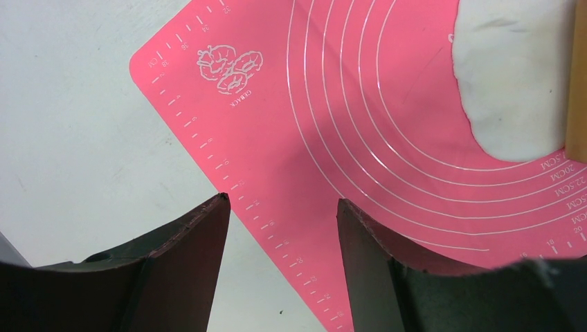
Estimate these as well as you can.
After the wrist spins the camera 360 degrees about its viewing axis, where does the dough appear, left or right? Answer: Right.
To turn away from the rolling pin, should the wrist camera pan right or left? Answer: Left.
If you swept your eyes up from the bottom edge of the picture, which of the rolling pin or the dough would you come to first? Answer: The rolling pin.
